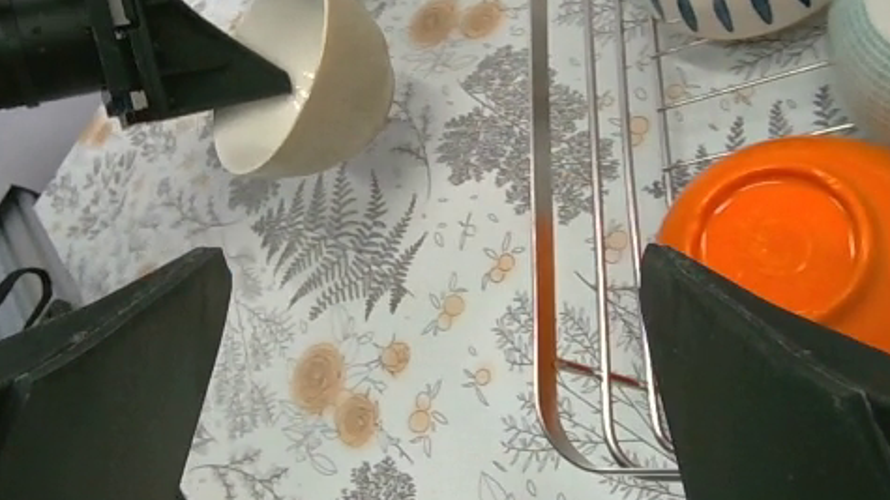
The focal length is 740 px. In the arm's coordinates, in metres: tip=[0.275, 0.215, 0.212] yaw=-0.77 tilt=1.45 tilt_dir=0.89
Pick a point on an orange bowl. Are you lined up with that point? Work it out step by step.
Orange bowl: at (836, 227)
Spot straight below the gripper: (727, 432)
Error right in the picture ≈ 0.064 m
Error up in the picture ≈ 0.037 m
Picture right, in the arm's axes = (cos(yaw), sin(yaw)) = (cos(-0.77), sin(-0.77)) = (0.718, -0.696)
Picture up, in the arm's axes = (-sin(yaw), cos(yaw)) = (0.696, 0.718)
Move = error right * picture right + error up * picture up = 0.064 * (0.718, -0.696) + 0.037 * (0.696, 0.718) = (0.072, -0.018) m
New position = tip + move = (0.275, 0.215) + (0.072, -0.018) = (0.347, 0.197) m
Length of the move = sqrt(0.072^2 + (-0.018)^2) = 0.074 m
Lined up (within 0.02 m)? 0.074 >= 0.02, so no
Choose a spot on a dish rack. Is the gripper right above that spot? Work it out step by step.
Dish rack: at (628, 77)
Spot straight below the gripper: (727, 432)
Error right in the picture ≈ -0.014 m
Error up in the picture ≈ 0.177 m
Picture right, in the arm's axes = (cos(yaw), sin(yaw)) = (cos(-0.77), sin(-0.77)) = (0.718, -0.696)
Picture up, in the arm's axes = (-sin(yaw), cos(yaw)) = (0.696, 0.718)
Move = error right * picture right + error up * picture up = -0.014 * (0.718, -0.696) + 0.177 * (0.696, 0.718) = (0.113, 0.137) m
New position = tip + move = (0.275, 0.215) + (0.113, 0.137) = (0.388, 0.352) m
Length of the move = sqrt(0.113^2 + 0.137^2) = 0.178 m
Lined up (within 0.02 m)? 0.178 >= 0.02, so no
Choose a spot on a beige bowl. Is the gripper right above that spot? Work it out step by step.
Beige bowl: at (308, 25)
Spot straight below the gripper: (727, 432)
Error right in the picture ≈ -0.162 m
Error up in the picture ≈ 0.225 m
Picture right, in the arm's axes = (cos(yaw), sin(yaw)) = (cos(-0.77), sin(-0.77)) = (0.718, -0.696)
Picture up, in the arm's axes = (-sin(yaw), cos(yaw)) = (0.696, 0.718)
Move = error right * picture right + error up * picture up = -0.162 * (0.718, -0.696) + 0.225 * (0.696, 0.718) = (0.040, 0.274) m
New position = tip + move = (0.275, 0.215) + (0.040, 0.274) = (0.315, 0.489) m
Length of the move = sqrt(0.040^2 + 0.274^2) = 0.277 m
Lined up (within 0.02 m)? 0.277 >= 0.02, so no
